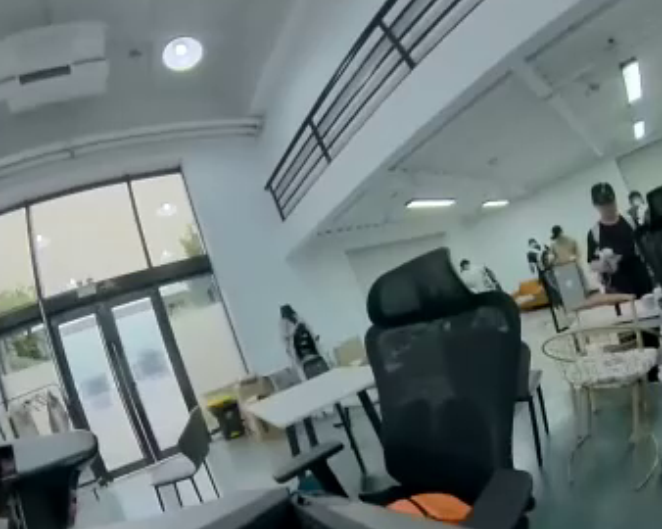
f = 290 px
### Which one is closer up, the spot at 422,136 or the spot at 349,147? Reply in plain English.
The closer one is the spot at 422,136.

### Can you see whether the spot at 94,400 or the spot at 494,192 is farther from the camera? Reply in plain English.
That's the spot at 494,192.

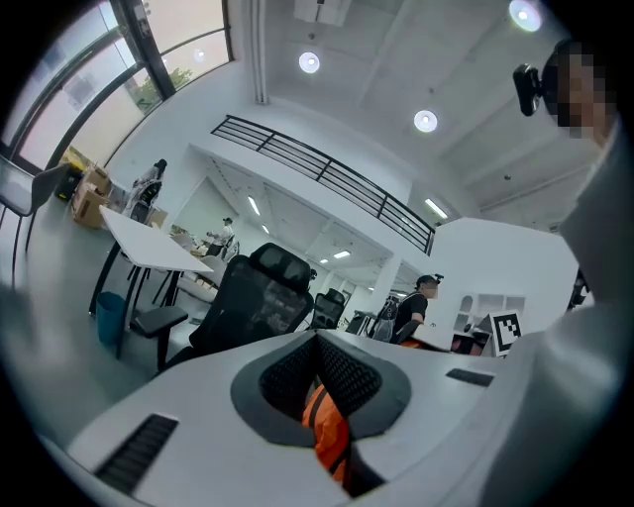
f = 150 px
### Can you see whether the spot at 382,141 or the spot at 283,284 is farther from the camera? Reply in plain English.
That's the spot at 382,141.

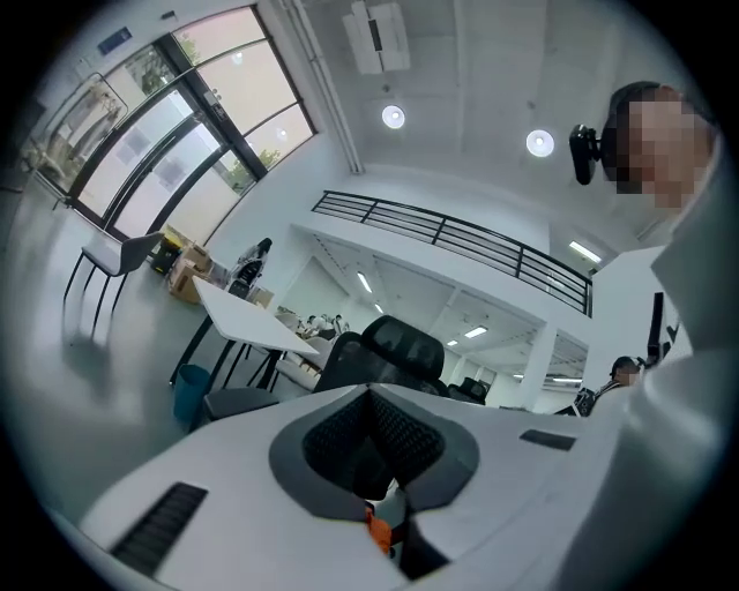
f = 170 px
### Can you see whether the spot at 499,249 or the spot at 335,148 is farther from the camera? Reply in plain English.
That's the spot at 335,148.

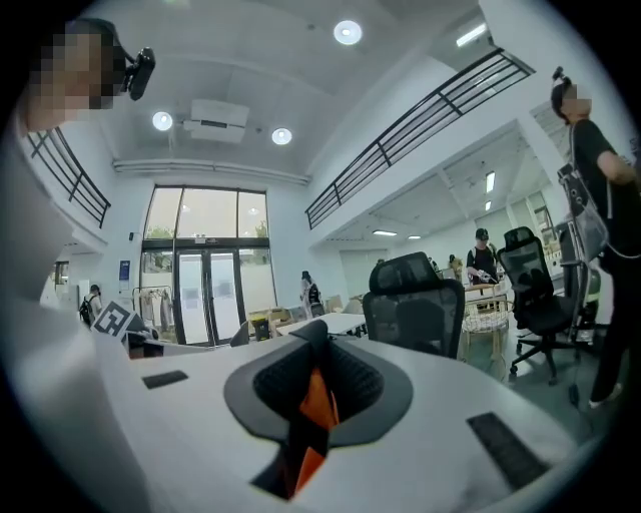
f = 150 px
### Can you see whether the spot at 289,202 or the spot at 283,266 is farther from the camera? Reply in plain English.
That's the spot at 289,202.

